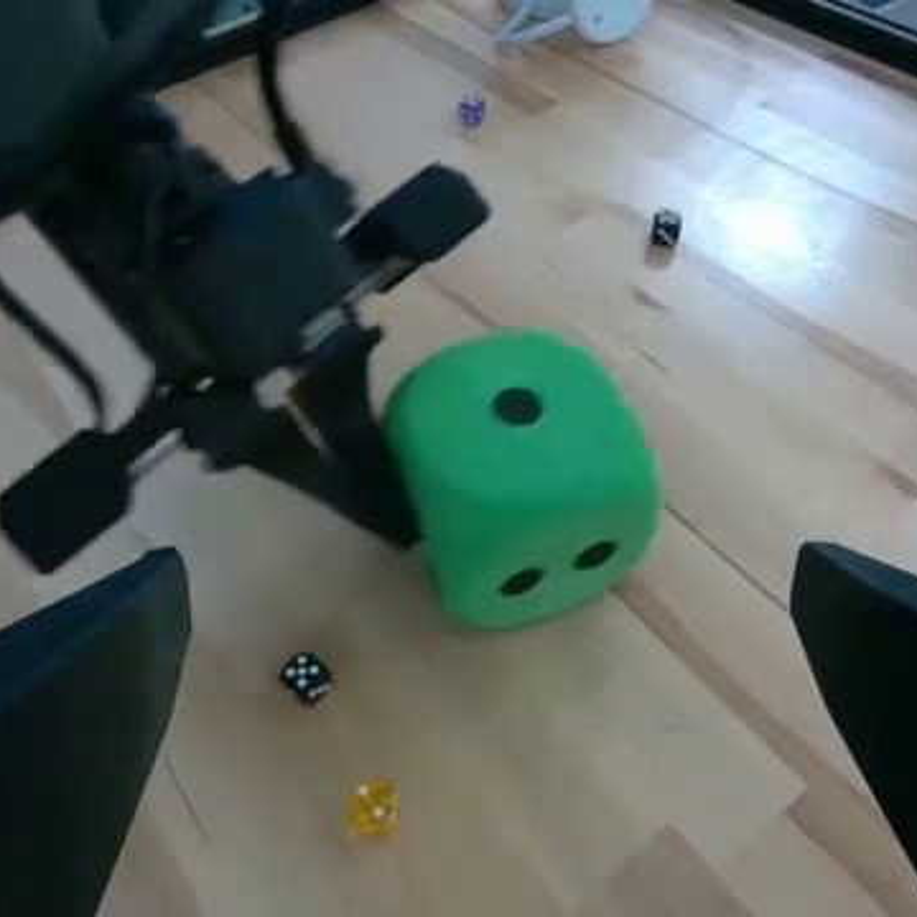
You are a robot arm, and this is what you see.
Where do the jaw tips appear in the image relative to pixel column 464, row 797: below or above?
above
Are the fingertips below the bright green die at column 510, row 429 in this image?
yep
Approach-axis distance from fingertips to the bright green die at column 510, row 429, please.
about 159 millimeters
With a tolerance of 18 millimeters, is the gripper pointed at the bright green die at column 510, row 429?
nope
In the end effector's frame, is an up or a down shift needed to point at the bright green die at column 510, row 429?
down
